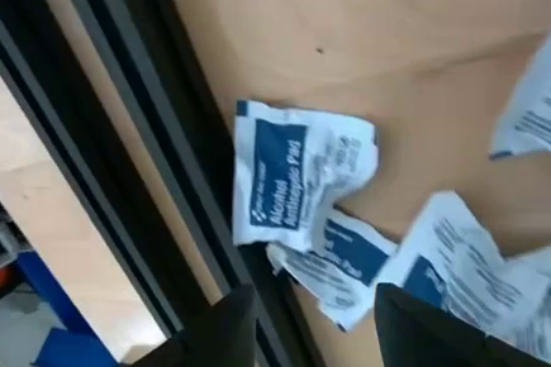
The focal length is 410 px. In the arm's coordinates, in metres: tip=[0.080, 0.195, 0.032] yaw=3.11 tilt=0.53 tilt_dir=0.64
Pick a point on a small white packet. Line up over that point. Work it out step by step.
Small white packet: at (307, 153)
Going straight down, the gripper lands at: (355, 215)
Error right in the image ≈ -0.018 m
Error up in the image ≈ 0.020 m
Image right, in the arm's axes = (cos(yaw), sin(yaw)) = (cos(3.11), sin(3.11)) = (-1.000, 0.032)
Image up, in the arm's axes = (-sin(yaw), cos(yaw)) = (-0.032, -1.000)
Move = error right * image right + error up * image up = -0.018 * (-1.000, 0.032) + 0.020 * (-0.032, -1.000) = (0.017, -0.021) m
New position = tip + move = (0.080, 0.195) + (0.017, -0.021) = (0.097, 0.174) m
Length of the move = sqrt(0.017^2 + (-0.021)^2) = 0.027 m
Lined up already (within 0.02 m)? 0.027 >= 0.02, so no
